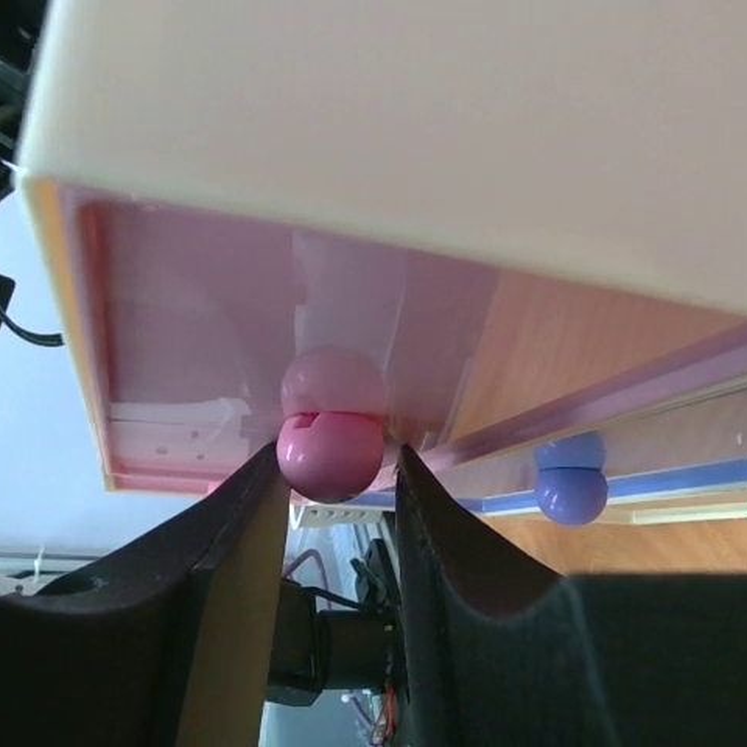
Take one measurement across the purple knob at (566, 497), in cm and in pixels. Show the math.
True span ≈ 1.9 cm
Edges: (536, 497), (607, 497)
Apparent span = 607 - 536 = 71 px
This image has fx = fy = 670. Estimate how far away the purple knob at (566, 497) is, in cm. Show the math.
Depth = focal length * true span / apparent span = 670 * 1.9 / 71 = 17.9 cm
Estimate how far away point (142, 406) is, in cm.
11.7
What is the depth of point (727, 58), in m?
0.067
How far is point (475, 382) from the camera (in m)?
0.101
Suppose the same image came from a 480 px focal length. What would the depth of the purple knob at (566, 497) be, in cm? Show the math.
Depth = focal length * true span / apparent span = 480 * 1.9 / 71 = 12.8 cm
